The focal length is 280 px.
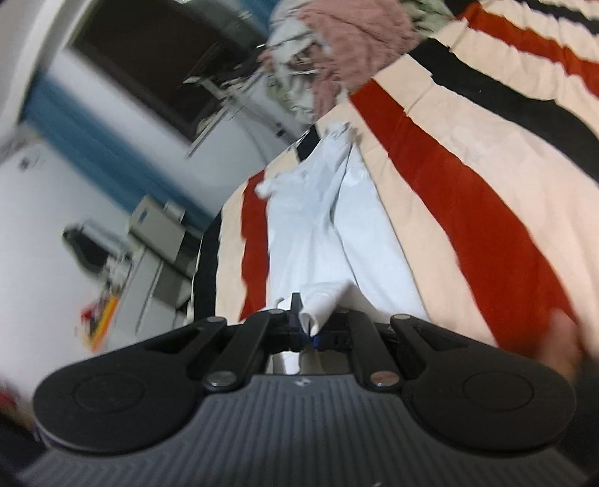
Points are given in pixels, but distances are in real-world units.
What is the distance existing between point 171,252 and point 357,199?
1340mm

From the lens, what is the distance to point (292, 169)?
625 mm

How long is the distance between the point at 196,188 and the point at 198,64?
947 millimetres

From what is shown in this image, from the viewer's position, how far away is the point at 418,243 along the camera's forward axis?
1.035ft

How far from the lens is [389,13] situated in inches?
35.31

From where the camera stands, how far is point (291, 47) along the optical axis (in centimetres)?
107.8

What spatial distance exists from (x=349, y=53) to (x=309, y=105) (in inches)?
14.08

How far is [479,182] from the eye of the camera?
0.29 metres

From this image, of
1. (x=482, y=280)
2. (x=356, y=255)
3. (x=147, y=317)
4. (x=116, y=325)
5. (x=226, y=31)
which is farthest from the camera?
(x=226, y=31)

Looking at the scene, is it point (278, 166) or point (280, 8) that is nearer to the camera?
point (278, 166)

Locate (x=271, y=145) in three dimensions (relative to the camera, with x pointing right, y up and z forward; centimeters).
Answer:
(-21.1, 54.7, 169.3)

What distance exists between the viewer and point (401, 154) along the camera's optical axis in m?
0.43

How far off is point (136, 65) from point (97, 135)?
23.31 inches

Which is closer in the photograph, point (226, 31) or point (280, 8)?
point (280, 8)

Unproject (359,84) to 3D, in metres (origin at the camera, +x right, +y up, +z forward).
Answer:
(0.231, 0.619, 1.031)

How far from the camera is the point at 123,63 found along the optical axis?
56.08 inches

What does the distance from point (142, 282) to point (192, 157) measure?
99.5 cm

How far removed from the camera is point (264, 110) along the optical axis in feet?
5.03

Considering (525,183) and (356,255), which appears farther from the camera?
(356,255)

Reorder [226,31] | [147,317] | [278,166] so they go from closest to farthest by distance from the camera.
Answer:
[278,166]
[147,317]
[226,31]

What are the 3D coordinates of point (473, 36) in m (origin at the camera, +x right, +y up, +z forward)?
(0.398, 0.463, 0.440)

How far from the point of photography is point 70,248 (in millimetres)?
1295

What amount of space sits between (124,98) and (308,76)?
138.7 cm
